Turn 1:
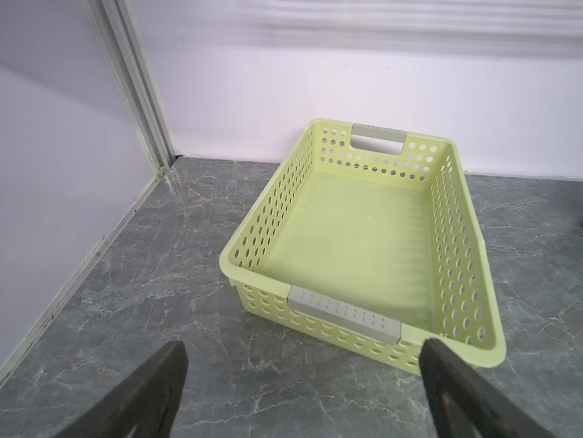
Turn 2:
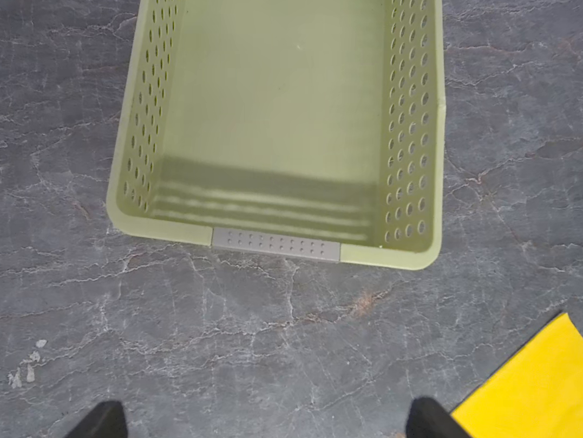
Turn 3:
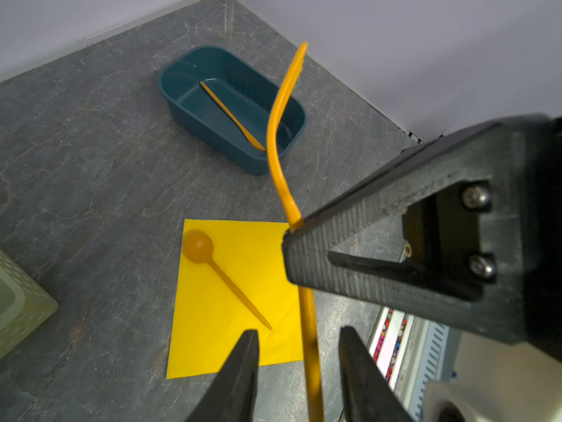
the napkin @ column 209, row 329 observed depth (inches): 13.2
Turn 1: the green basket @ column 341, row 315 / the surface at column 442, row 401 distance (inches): 3.6
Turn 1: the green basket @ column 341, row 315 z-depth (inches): 6.7
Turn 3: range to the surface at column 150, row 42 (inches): 20.1
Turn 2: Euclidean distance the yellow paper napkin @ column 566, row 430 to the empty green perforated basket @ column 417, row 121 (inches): 10.5
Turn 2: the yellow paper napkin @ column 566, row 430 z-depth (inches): 12.7
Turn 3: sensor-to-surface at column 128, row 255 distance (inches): 13.8
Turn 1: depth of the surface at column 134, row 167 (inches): 16.4
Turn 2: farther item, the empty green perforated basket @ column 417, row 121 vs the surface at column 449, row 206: surface at column 449, row 206
